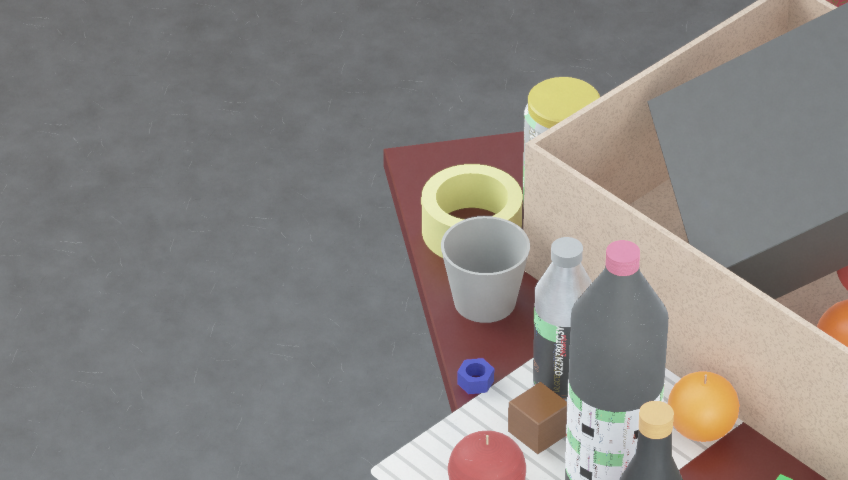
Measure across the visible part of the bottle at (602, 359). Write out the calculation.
True size ≈ 8.6 cm
Edge pixels: (569, 358), (665, 362)
Size in the image = √((665 - 569)² + (362 - 358)²) = 96 px
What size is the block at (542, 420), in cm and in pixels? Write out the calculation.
True size ≈ 6.3 cm
Edge pixels: (514, 398), (563, 437)
Size in the image = √((563 - 514)² + (437 - 398)²) = 63 px
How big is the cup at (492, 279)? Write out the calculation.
True size ≈ 10.7 cm
Edge pixels: (478, 217), (502, 318)
Size in the image = √((502 - 478)² + (318 - 217)²) = 104 px
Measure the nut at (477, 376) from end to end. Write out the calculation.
True size ≈ 3.6 cm
Edge pixels: (457, 376), (493, 376)
Size in the image = 493 - 457 = 36 px
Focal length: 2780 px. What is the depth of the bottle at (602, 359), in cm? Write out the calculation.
Depth = focal length · true size / size in the image = 2780 · 8.6 / 96 = 249.0 cm
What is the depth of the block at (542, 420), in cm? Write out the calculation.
Depth = focal length · true size / size in the image = 2780 · 6.3 / 63 = 278.0 cm
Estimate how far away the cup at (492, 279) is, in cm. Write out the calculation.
Depth = focal length · true size / size in the image = 2780 · 10.7 / 104 = 286.0 cm
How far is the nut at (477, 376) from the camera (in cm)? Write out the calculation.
Depth = focal length · true size / size in the image = 2780 · 3.6 / 36 = 278.0 cm
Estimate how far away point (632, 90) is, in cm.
286.4
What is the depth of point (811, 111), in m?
2.741
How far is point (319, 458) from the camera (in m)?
3.751
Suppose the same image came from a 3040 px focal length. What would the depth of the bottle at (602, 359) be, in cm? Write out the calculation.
Depth = focal length · true size / size in the image = 3040 · 8.6 / 96 = 272.3 cm
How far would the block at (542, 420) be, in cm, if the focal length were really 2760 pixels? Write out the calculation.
Depth = focal length · true size / size in the image = 2760 · 6.3 / 63 = 276.0 cm
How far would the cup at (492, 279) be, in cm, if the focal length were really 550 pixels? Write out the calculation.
Depth = focal length · true size / size in the image = 550 · 10.7 / 104 = 56.6 cm
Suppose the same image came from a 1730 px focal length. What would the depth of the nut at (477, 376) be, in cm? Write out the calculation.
Depth = focal length · true size / size in the image = 1730 · 3.6 / 36 = 173.0 cm
